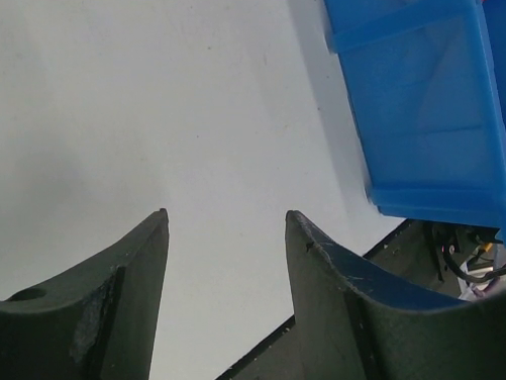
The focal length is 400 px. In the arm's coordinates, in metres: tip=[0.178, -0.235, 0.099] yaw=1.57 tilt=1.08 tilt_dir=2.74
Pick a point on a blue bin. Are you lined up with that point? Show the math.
Blue bin: at (446, 70)
Going straight down, the gripper lands at: (132, 214)
Error right in the image ≈ 0.185 m
Error up in the image ≈ 0.094 m
Image right, in the arm's axes = (cos(yaw), sin(yaw)) = (cos(1.57), sin(1.57)) = (0.001, 1.000)
Image up, in the arm's axes = (-sin(yaw), cos(yaw)) = (-1.000, 0.001)
Move = error right * image right + error up * image up = 0.185 * (0.001, 1.000) + 0.094 * (-1.000, 0.001) = (-0.094, 0.185) m
New position = tip + move = (0.178, -0.235) + (-0.094, 0.185) = (0.084, -0.050) m
Distance to move = sqrt((-0.094)^2 + 0.185^2) = 0.208 m
Lined up (within 0.02 m)? 0.208 >= 0.02, so no
